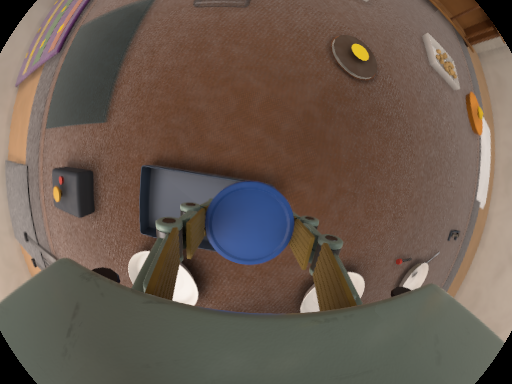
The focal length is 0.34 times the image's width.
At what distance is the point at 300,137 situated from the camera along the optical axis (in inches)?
17.84

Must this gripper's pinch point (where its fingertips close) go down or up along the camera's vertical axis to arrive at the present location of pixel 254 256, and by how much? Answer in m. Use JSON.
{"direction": "down", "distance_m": 0.035}

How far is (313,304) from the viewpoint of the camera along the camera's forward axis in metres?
0.552

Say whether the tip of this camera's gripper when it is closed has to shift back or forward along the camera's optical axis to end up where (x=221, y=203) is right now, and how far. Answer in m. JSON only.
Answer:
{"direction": "back", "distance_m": 0.034}

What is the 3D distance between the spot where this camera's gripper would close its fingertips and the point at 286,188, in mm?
297

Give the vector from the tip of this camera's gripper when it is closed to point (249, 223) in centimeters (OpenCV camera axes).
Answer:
(0.2, -0.2, -3.0)

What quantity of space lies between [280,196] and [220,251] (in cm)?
8.2

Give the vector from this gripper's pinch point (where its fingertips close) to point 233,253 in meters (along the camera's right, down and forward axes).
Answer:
(-0.015, 0.031, -0.024)

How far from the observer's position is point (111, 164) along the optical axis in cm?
43.3

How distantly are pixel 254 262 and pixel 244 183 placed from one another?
0.084 metres

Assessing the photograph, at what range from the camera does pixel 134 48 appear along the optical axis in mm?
361

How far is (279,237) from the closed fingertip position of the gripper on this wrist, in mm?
43

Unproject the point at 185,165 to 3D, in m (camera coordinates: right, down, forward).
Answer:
(-0.193, -0.073, 0.451)

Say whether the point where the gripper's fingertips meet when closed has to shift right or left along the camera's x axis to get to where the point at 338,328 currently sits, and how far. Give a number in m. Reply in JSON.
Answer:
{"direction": "right", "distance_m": 0.023}

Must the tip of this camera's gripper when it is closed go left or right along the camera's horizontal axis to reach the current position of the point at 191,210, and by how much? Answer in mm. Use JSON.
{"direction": "left", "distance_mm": 53}

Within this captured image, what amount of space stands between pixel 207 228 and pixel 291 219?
0.271 feet

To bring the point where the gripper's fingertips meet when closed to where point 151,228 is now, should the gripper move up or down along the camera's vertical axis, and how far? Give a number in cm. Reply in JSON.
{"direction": "down", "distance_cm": 8.1}

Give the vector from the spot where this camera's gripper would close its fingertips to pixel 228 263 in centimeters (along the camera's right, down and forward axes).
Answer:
(-7.7, 18.9, 31.2)

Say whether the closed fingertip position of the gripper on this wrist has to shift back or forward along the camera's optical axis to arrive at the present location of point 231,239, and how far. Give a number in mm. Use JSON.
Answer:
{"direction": "back", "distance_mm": 27}

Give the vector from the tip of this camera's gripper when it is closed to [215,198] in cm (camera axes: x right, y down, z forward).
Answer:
(-3.0, -2.7, -3.7)
